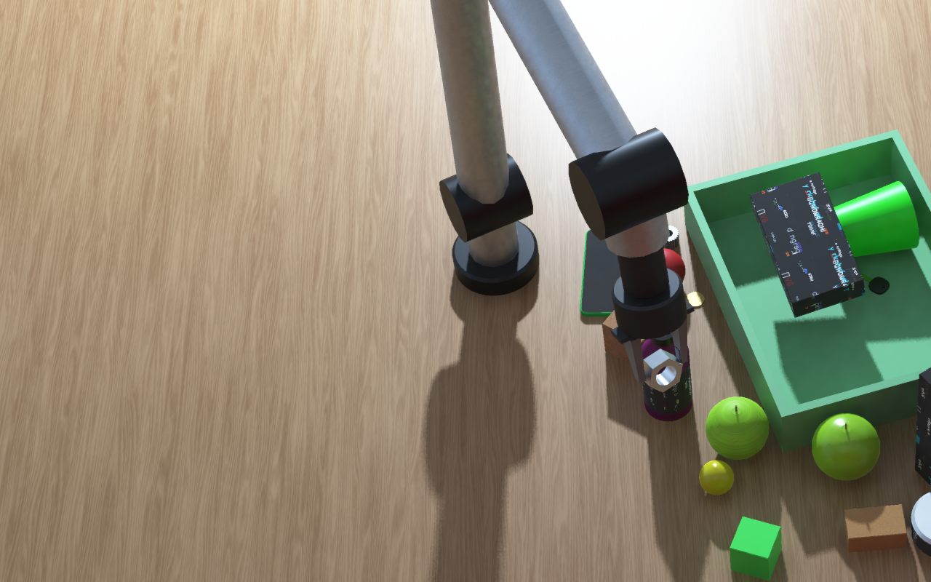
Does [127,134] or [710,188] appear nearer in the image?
[710,188]

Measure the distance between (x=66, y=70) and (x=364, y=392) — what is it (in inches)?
31.15

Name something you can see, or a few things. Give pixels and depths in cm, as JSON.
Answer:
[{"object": "key", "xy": [876, 284], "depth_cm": 317.9}, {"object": "nut", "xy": [668, 375], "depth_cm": 267.2}]

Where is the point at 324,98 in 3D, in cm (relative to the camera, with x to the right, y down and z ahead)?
(-20.5, -27.8, 352.4)

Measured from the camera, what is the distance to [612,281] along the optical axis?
3.23 meters

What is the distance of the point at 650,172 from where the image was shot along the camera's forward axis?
2473 mm

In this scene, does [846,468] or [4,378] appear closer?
[846,468]

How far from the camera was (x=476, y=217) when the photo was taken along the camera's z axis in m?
3.14

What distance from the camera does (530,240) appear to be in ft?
10.70

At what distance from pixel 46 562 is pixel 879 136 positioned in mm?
1224

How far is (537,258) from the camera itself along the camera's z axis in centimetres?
326.0

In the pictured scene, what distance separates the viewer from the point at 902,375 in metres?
3.00

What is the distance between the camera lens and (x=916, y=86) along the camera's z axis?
3.40 m

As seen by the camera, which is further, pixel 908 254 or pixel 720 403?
pixel 908 254

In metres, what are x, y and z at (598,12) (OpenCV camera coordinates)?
(0.196, -0.408, 3.570)

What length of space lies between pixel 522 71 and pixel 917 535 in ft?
3.19

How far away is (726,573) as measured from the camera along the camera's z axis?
2934 mm

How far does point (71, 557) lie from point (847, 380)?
3.295 ft
